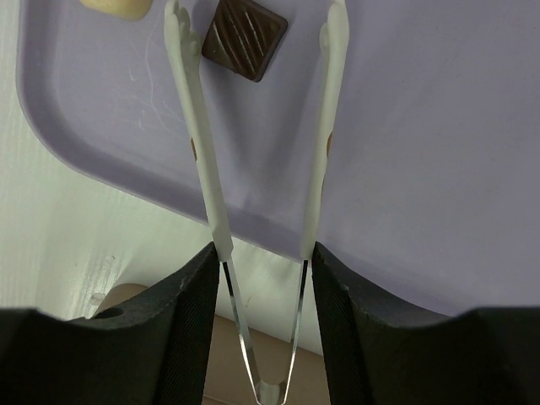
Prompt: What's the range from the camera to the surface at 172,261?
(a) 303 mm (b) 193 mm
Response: (b) 193 mm

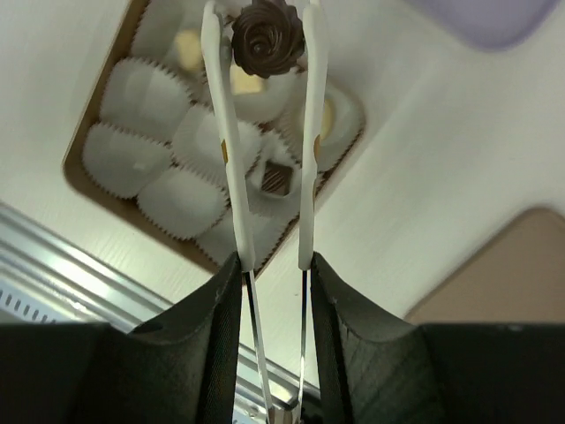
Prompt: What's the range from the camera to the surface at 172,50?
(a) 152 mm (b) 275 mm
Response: (b) 275 mm

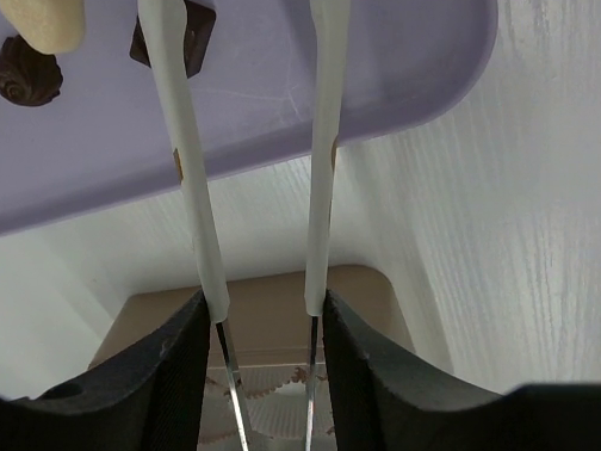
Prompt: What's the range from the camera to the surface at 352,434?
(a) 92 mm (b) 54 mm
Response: (a) 92 mm

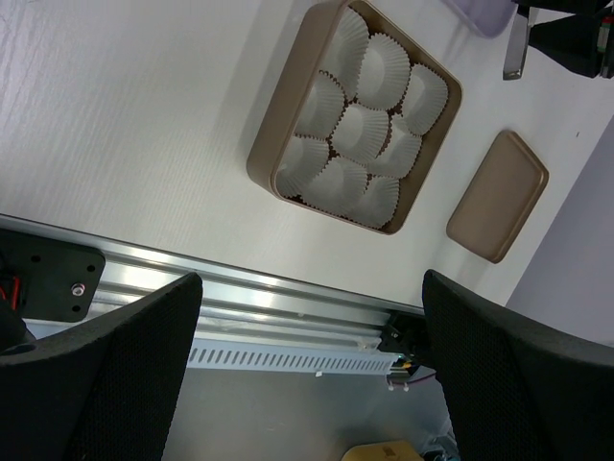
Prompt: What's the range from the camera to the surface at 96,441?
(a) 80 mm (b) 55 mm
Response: (a) 80 mm

